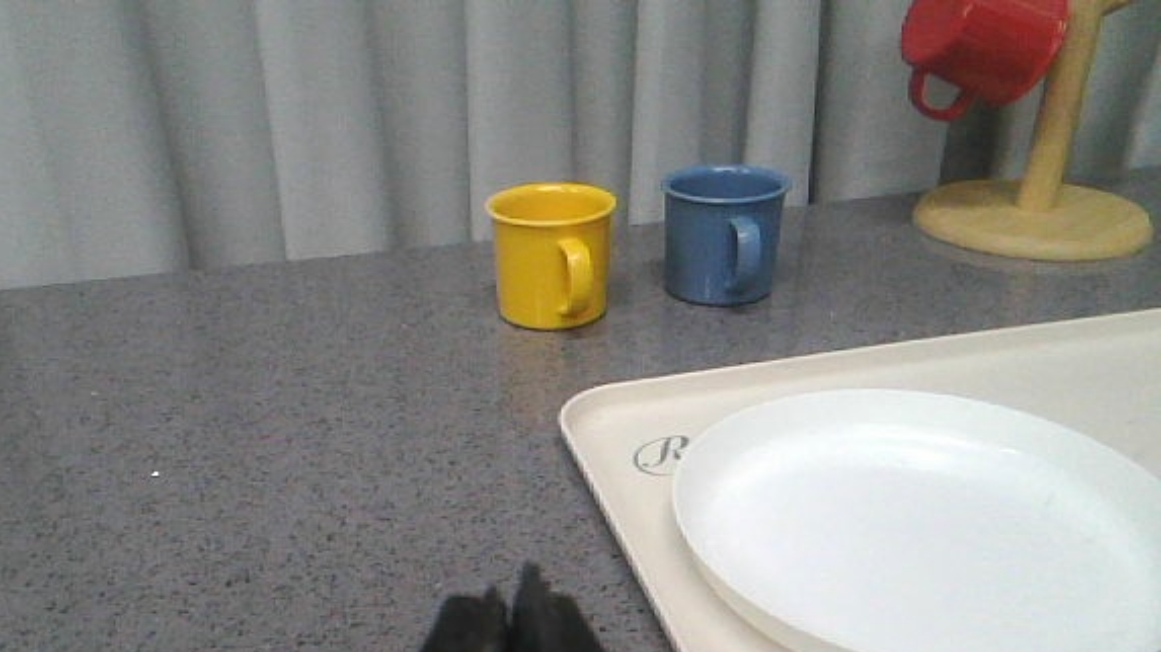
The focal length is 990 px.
Query: Looking at the yellow mug @ 550,223, how wide is it in centimetres? A rough figure will do.
Result: 7 cm
Query: From the camera, how far is the yellow mug @ 550,223 in centimetres? A rough figure will do.
Result: 55 cm
Query: Which is closest to the camera between the white plate and the wooden mug tree?
Result: the white plate
